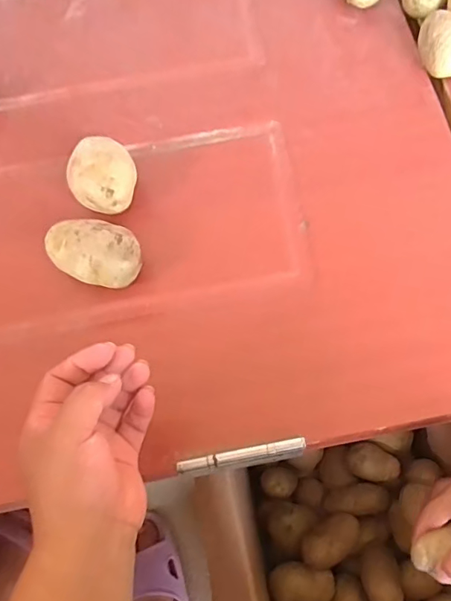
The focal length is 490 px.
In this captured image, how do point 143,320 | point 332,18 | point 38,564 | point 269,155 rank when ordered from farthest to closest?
point 332,18, point 269,155, point 143,320, point 38,564

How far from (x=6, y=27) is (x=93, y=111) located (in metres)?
0.195

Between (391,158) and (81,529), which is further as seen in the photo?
(391,158)

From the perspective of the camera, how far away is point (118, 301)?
0.475 metres

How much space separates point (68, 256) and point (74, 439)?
0.214m

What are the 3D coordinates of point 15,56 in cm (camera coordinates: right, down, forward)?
(-23.7, -27.8, 65.0)

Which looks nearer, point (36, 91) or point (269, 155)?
point (269, 155)

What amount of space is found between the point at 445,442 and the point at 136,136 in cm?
51.0

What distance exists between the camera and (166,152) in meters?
0.544

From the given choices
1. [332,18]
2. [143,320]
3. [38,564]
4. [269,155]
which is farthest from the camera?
[332,18]

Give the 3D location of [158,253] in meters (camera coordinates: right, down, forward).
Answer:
(-0.060, -0.042, 0.488)

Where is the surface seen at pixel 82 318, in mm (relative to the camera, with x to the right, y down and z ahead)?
(-130, 20, 479)

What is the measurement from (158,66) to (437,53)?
0.307 metres

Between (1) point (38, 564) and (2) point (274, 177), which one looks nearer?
(1) point (38, 564)

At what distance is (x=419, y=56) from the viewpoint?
0.547 m

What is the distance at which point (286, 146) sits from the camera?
0.530 meters

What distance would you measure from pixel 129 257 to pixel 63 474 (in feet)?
0.727

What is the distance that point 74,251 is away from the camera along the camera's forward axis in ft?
1.495

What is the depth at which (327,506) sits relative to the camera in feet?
2.004

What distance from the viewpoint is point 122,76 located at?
0.608 m

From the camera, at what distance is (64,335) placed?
480mm

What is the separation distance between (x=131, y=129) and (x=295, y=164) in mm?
179

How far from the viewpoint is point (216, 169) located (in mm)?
527
